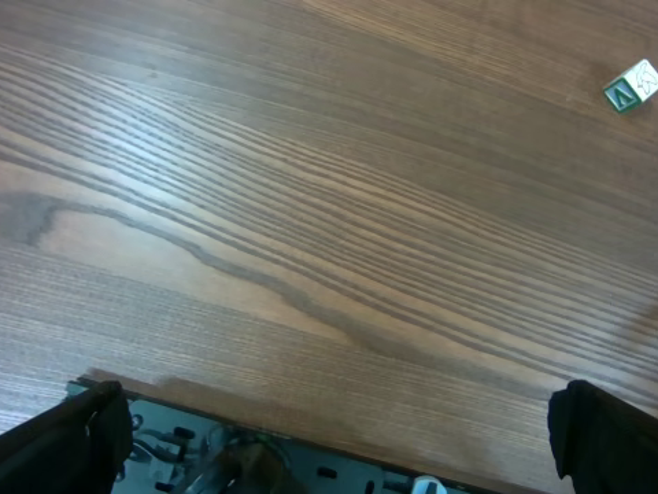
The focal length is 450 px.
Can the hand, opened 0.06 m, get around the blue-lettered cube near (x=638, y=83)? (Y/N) Y
